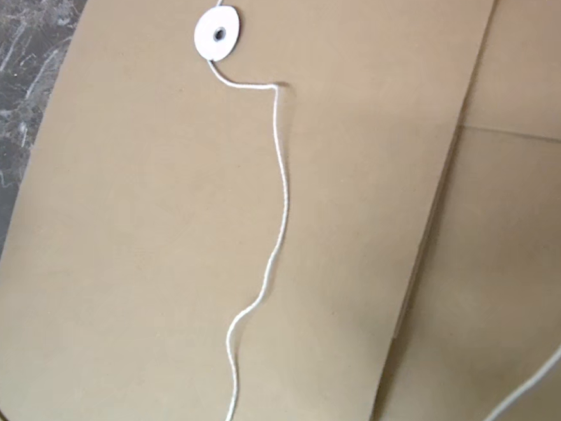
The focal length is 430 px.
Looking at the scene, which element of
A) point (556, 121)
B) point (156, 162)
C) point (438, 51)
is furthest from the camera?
point (156, 162)

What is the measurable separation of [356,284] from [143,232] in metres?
0.11

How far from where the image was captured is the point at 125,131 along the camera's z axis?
231 mm

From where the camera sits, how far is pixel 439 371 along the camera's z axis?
0.414 ft

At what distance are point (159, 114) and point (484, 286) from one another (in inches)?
6.63

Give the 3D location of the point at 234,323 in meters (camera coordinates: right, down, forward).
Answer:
(-0.017, 0.042, 0.170)

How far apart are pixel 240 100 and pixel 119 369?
5.04 inches

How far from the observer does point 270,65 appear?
18.5 cm

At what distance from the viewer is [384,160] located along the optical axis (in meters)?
0.15

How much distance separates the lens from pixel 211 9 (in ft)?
0.69

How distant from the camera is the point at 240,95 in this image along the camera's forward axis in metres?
0.19

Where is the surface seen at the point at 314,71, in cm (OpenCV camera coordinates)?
(1.4, -5.2, 17.1)

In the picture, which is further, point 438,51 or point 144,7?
point 144,7

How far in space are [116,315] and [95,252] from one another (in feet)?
0.11

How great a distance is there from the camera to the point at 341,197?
0.507 feet

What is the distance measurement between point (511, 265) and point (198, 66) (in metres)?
0.16

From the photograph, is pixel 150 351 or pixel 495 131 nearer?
pixel 495 131

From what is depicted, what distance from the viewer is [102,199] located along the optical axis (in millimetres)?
232

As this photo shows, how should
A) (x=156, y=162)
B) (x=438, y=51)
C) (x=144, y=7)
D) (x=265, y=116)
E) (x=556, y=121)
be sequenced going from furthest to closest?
1. (x=144, y=7)
2. (x=156, y=162)
3. (x=265, y=116)
4. (x=438, y=51)
5. (x=556, y=121)

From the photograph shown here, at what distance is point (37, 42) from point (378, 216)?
28.9 cm

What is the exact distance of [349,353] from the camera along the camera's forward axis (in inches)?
5.64

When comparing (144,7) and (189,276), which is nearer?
(189,276)

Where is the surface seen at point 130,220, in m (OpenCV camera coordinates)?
(-0.073, 0.004, 0.218)
